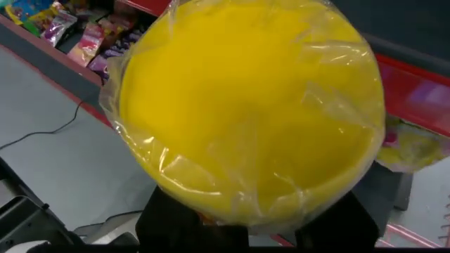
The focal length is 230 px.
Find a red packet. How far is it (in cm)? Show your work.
Location: (83, 52)
Opposite edges: (76, 62), (100, 26)
Size in pixels = sqrt((100 - 76)^2 + (62 - 26)^2) = 43 px
Actual size: about 15.2 cm
Depth = focal length * actual size / size in pixels = 230 * 15.2 / 43 = 81.3 cm
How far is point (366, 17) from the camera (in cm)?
19.2
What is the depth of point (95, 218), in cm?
105.9
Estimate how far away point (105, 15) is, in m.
0.915
